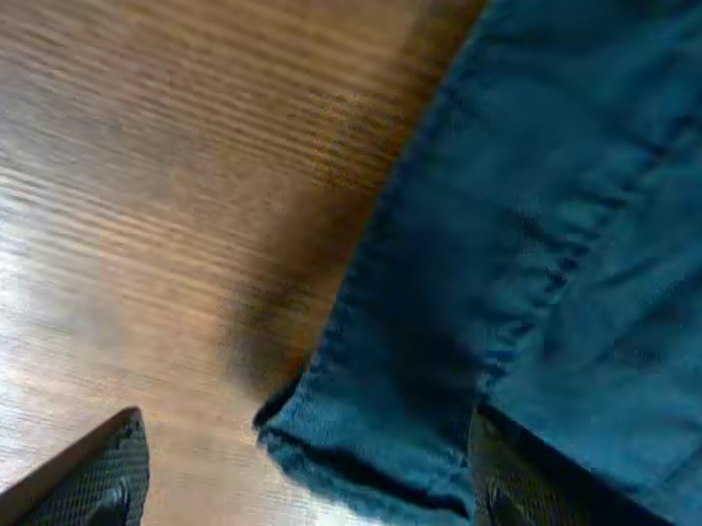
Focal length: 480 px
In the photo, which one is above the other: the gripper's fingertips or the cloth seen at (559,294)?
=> the cloth seen at (559,294)
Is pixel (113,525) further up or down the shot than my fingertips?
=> down
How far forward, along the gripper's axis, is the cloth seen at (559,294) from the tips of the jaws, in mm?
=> 22 millimeters
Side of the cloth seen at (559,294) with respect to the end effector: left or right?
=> right
